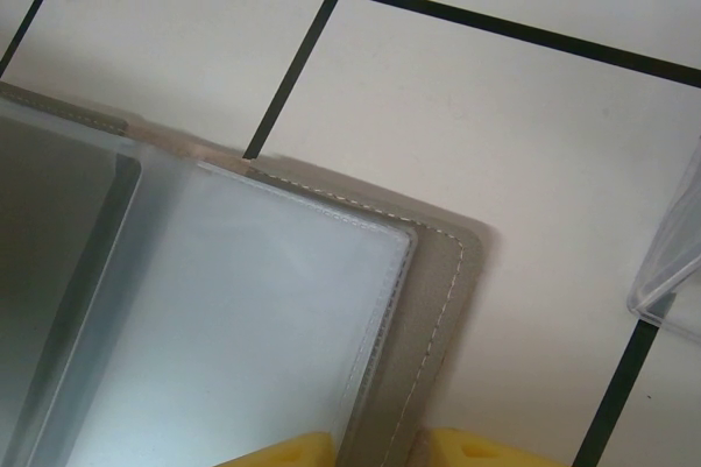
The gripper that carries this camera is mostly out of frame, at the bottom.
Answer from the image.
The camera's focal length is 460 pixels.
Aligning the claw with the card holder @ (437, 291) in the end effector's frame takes 0.01 m to the right and 0.03 m up.
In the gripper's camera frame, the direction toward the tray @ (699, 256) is up.
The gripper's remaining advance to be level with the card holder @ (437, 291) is 0.02 m.
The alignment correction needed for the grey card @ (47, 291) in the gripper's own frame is 0.08 m to the left and 0.02 m up.
